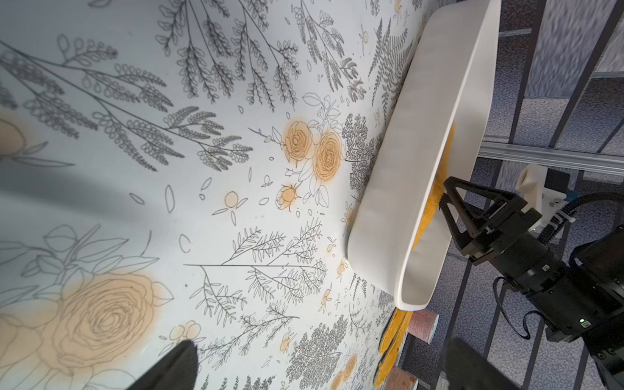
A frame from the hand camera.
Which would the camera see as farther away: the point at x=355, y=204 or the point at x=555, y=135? the point at x=555, y=135
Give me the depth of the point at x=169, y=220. 12.8 cm
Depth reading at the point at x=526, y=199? 32.8 cm
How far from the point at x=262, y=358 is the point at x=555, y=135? 84.5 cm
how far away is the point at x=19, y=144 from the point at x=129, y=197 3.5 cm
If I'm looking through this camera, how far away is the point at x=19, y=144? 8.6 cm
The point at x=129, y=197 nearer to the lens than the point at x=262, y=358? yes
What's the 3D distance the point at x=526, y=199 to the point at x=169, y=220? 40.5 cm
